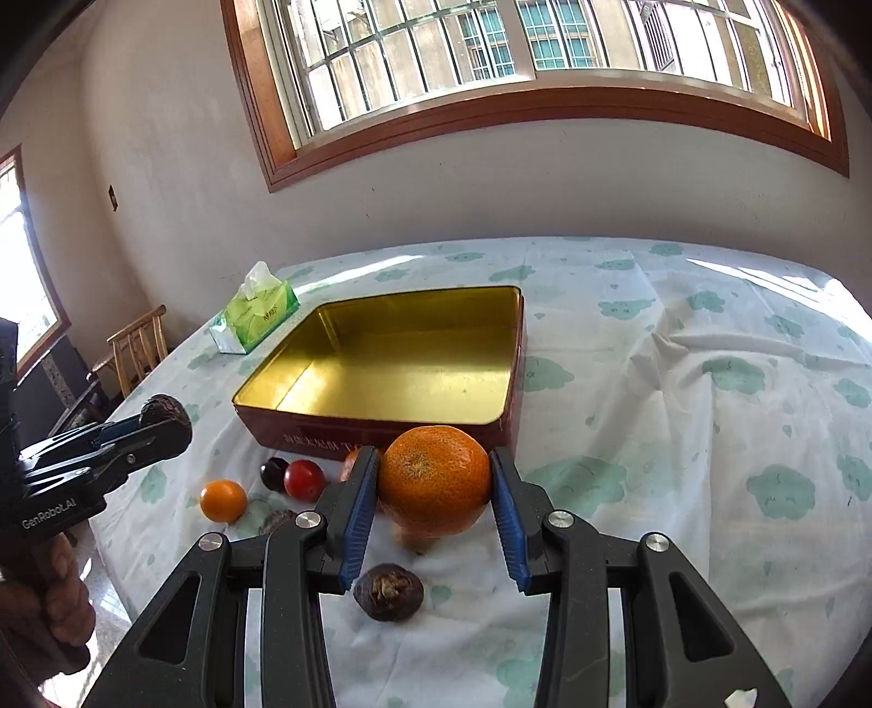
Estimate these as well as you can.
Width of the mandarin located at column 434, row 480 greater than 2.2 centimetres? Answer in JSON. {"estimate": true}
what depth is the empty gold tin located at column 382, row 371 at
I need it in centimeters. Round it. Answer in JSON. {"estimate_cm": 33}
